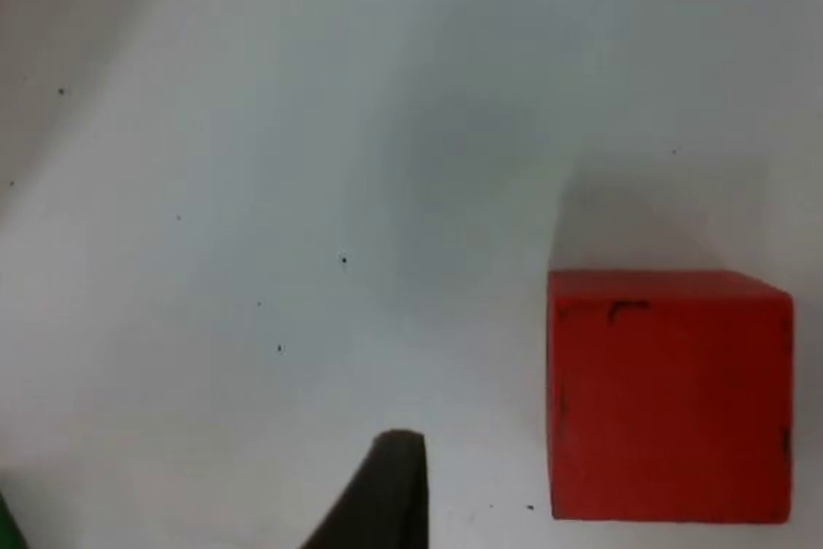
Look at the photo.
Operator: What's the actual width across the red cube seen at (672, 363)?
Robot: 5.0 cm
